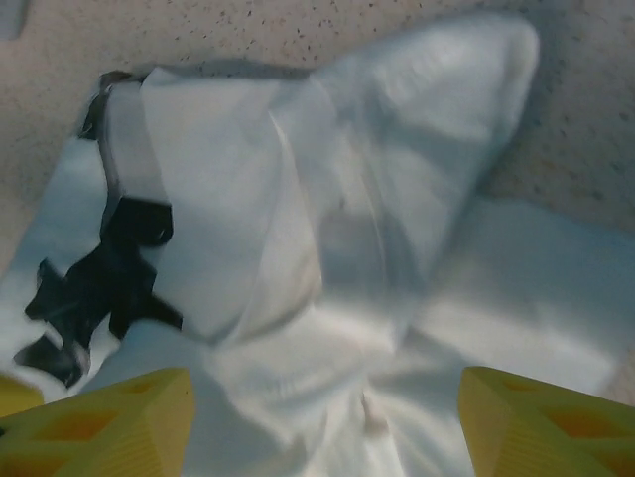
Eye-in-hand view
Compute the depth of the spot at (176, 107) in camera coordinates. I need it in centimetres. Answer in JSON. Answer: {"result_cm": 20.2}
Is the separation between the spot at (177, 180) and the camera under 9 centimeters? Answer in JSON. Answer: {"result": false}
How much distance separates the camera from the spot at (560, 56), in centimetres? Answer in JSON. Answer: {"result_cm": 16.2}
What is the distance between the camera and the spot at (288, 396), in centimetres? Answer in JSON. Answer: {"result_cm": 16.3}
